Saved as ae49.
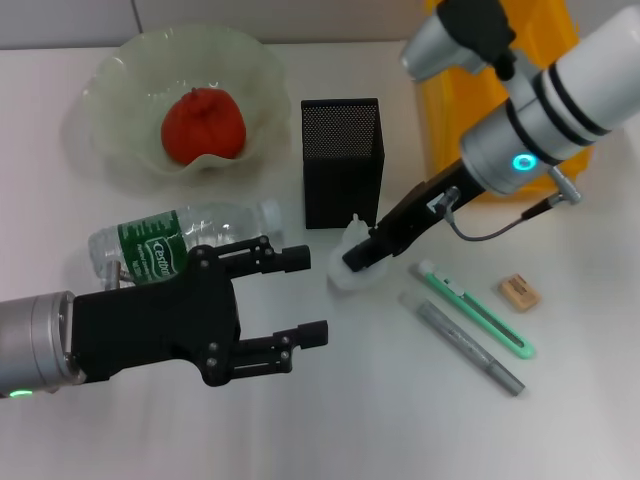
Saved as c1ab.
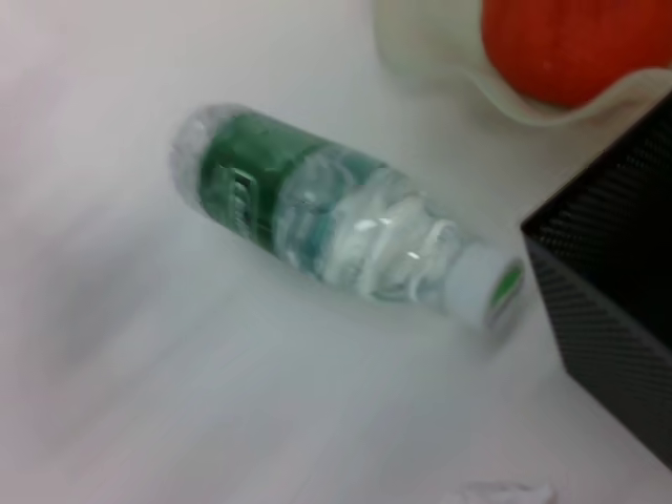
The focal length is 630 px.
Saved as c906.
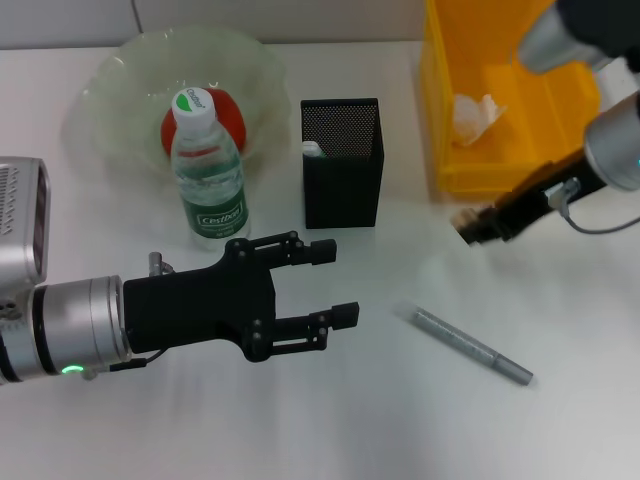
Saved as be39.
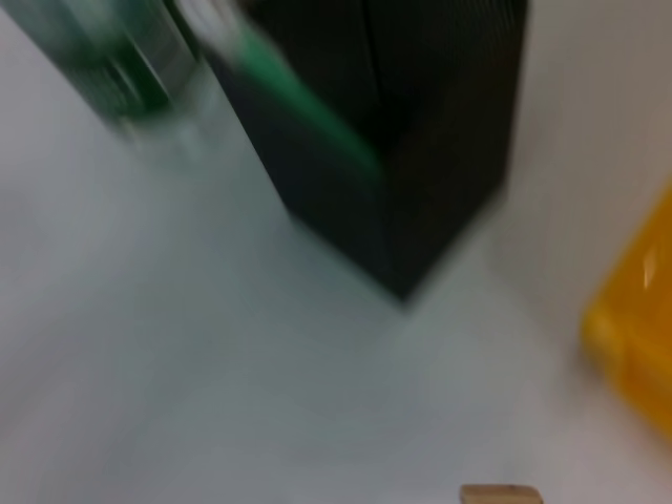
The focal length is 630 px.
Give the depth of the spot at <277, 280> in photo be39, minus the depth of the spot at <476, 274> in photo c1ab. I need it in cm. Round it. 5 cm
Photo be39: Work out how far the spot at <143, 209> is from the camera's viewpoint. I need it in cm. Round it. 32 cm
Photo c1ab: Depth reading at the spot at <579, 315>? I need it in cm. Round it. 18 cm
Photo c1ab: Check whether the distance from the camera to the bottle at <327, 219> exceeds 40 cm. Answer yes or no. no
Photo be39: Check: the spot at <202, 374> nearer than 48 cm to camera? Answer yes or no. yes
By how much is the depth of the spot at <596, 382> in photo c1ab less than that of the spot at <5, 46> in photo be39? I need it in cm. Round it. 17 cm
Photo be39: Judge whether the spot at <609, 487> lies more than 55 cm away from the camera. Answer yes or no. no
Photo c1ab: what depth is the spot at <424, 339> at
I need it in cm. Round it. 27 cm
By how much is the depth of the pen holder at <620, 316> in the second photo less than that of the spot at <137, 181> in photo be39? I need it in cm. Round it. 18 cm
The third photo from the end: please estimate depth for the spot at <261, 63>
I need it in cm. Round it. 41 cm
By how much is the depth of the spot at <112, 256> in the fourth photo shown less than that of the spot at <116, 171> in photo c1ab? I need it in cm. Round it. 10 cm
